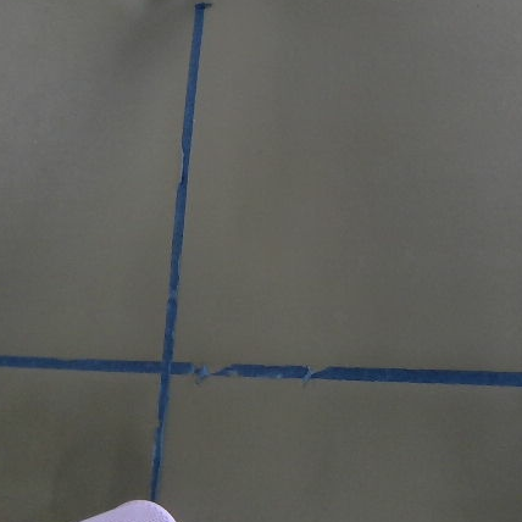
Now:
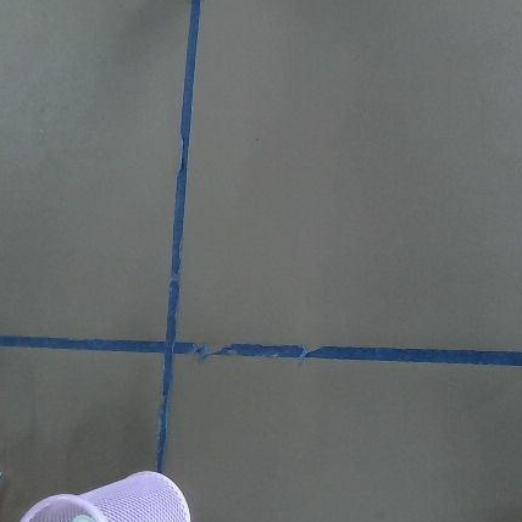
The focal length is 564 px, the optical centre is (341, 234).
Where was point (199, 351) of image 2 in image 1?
[197, 372]
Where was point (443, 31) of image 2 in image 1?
[454, 42]
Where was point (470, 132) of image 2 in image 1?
[483, 145]
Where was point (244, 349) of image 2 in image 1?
[246, 370]
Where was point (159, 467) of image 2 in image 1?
[152, 496]
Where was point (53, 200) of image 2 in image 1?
[45, 213]
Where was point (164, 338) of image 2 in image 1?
[160, 358]
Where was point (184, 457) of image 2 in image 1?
[180, 486]
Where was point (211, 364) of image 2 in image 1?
[210, 385]
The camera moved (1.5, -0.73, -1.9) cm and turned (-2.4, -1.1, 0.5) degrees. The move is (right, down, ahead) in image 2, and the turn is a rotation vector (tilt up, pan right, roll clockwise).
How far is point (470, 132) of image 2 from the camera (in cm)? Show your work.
In image 1: (483, 145)
Lens distortion: small
Corrected for the turn = (483, 145) rotated by (2.4, 1.1, -0.5) degrees = (495, 119)
Parallax in x = 495 - 470 = 25 px
Pixels from centre = 495 - 341 = 154 px
Depth = (focal length · move right - pixels from centre · move ahead) / parallax = (564 · 1.5 - 154 · (-1.9)) / 25 = (846 - (-292.6)) / 25 = 1138.6 / 25 = 45.5 cm
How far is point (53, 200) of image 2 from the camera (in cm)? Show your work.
In image 1: (45, 213)
Lens distortion: small
Corrected for the turn = (45, 213) rotated by (2.4, 1.1, -0.5) degrees = (58, 192)
Parallax in y = 192 - 200 = -8 px, too small to triangulate
Estimated depth ≈ 56.2 cm
